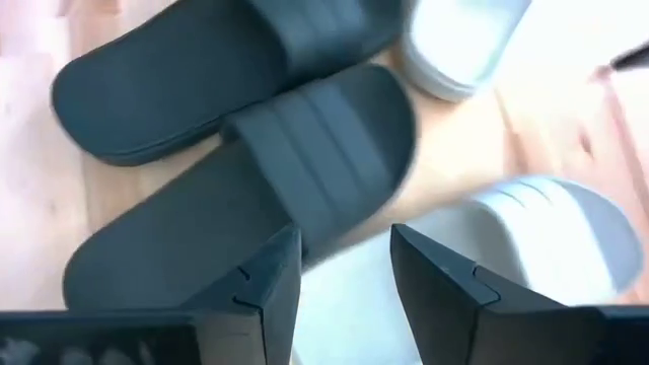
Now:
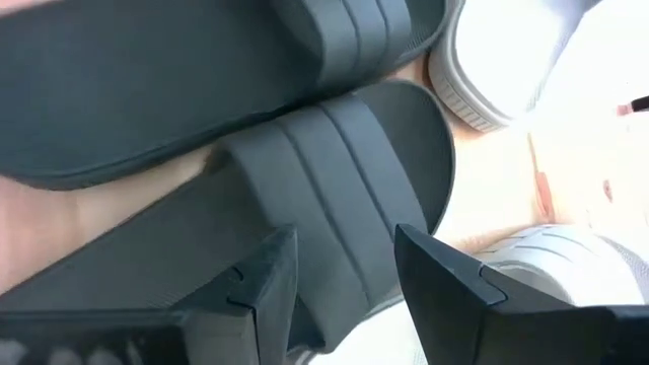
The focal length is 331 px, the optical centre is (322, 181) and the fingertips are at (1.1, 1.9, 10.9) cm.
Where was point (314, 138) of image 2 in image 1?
[298, 117]
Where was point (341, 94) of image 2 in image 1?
[320, 79]
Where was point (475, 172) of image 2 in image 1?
[445, 136]
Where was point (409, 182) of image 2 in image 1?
[376, 148]
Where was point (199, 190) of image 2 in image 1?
[217, 160]
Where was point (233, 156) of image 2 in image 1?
[239, 131]
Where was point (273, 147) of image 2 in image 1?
[267, 123]
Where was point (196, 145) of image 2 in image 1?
[215, 128]
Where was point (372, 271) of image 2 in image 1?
[346, 209]
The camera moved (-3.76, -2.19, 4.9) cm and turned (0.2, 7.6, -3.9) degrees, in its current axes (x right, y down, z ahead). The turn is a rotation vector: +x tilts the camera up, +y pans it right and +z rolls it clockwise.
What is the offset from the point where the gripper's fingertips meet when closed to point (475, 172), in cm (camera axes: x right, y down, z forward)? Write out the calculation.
In image 1: (445, 136)
Lens distortion: small
Without the rotation = (445, 136) rotated by (-0.2, -7.6, 3.9) degrees = (400, 146)
Shift in x = 400 − 475 = -75 px
Pixels from centre = 400 − 322 = 78 px
Depth = (focal length × move right − pixels from centre × move ahead) ÷ shift = (331 × (-3.76) − 78 × 4.9) ÷ (-75) = (-1244.56 − 382.2) ÷ (-75) = -1626.76 ÷ (-75) = 21.7 cm
Right of the camera = (x − centre x) × depth ÷ focal length = (475 − 322) × 21.7 ÷ 331 = 10.0 cm
Down from the camera = (y − centre y) × depth ÷ focal length = (172 − 181) × 21.7 ÷ 331 = -0.6 cm
Offset = (right, down, depth) − fingertips = (10.0, -0.6, 21.7) − (1.1, 1.9, 10.9) = (8.9, -2.5, 10.8) cm
Between the fingers? no
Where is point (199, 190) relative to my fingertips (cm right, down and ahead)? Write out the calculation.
In image 1: (217, 160)
Lens distortion: small
Without the rotation = (217, 160) rotated by (-0.2, -7.6, 3.9) degrees = (168, 151)
Shift in y = 151 − 190 = -39 px
Pixels from centre = 151 − 181 = -30 px
Depth = (focal length × move down − pixels from centre × move ahead) ÷ shift = (331 × (-2.19) − (-30) × 4.9) ÷ (-39) = (-724.89 − (-147)) ÷ (-39) = -577.89 ÷ (-39) = 14.8 cm
Right of the camera = (x − centre x) × depth ÷ focal length = (199 − 322) × 14.8 ÷ 331 = -5.5 cm
Down from the camera = (y − centre y) × depth ÷ focal length = (190 − 181) × 14.8 ÷ 331 = 0.4 cm
Offset = (right, down, depth) − fingertips = (-5.5, 0.4, 14.8) − (1.1, 1.9, 10.9) = (-6.6, -1.5, 3.9) cm
Between the fingers? no
